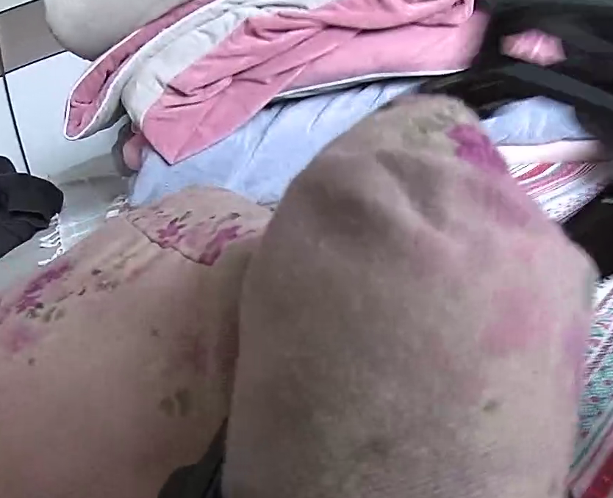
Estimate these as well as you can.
Looking at this photo, what's the depth of point 15,255? -> 672 mm
What is the depth value of point 334,11? -> 488 mm
Checking: how far is point 40,151 from my camera right now? -> 1681 mm
Which of point 523,419 and point 140,123 is the camera farther from? -> point 140,123
Tell me the distance between point 40,151 and point 15,255. -> 1277 mm
